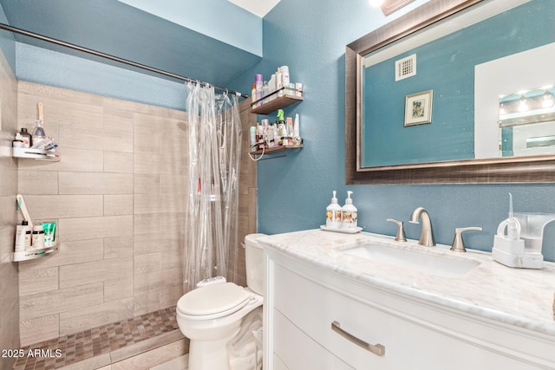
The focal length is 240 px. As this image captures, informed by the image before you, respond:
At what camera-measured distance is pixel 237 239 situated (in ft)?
7.00

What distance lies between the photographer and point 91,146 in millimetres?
2014

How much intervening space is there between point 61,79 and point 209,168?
4.51ft

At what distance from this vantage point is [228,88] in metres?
2.54

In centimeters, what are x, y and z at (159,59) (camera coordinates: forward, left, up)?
(206, 100, 107)

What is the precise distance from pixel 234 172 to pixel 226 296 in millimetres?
967

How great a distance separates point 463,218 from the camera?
36.4 inches

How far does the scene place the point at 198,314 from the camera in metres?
1.38

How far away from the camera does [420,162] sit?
1057 millimetres

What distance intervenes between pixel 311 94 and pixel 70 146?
6.30 feet

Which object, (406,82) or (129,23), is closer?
(406,82)

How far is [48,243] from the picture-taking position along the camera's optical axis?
1714 mm

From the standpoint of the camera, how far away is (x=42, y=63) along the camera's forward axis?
1.87 metres

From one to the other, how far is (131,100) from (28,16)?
30.6 inches

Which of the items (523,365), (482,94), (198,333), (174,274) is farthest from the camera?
(174,274)

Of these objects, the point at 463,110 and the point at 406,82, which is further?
the point at 406,82

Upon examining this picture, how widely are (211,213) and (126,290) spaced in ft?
3.52

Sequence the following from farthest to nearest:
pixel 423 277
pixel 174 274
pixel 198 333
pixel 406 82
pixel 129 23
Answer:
pixel 174 274
pixel 129 23
pixel 198 333
pixel 406 82
pixel 423 277

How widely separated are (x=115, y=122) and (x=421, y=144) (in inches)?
91.5

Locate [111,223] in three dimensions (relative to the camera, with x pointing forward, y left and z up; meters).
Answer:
(2.08, 1.42, -0.33)

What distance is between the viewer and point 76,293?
6.33 ft

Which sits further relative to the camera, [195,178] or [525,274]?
[195,178]

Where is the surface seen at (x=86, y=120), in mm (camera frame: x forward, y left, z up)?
(1994, 1569, 534)
